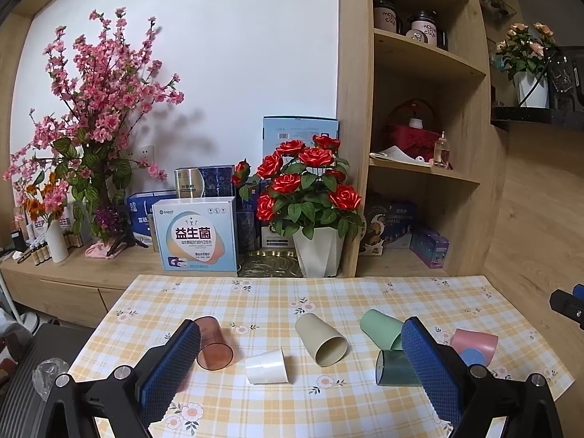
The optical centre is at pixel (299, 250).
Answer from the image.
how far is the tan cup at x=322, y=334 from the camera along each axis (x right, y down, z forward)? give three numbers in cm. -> 4.0, 15.3, 42.5
